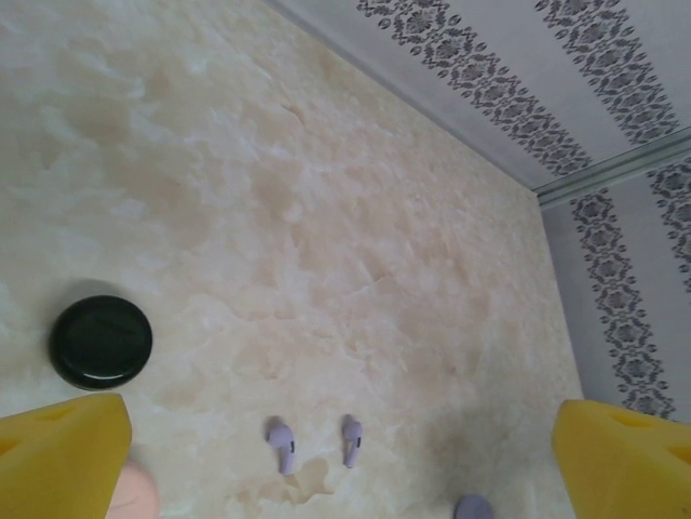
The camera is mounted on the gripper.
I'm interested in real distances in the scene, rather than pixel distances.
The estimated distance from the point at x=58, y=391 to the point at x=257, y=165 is 21.2 centimeters.
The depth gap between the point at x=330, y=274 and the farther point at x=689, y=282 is 30.9 centimeters.
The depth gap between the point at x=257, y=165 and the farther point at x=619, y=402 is 36.7 centimeters.
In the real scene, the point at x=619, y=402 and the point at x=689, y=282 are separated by 22.7 centimeters, point to point.
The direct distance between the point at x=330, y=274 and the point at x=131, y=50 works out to 22.5 centimeters.
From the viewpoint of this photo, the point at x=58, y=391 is 21.1 centimeters away.
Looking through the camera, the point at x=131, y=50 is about 29.6 centimeters away.
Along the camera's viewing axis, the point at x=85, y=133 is 25.8 centimeters out.
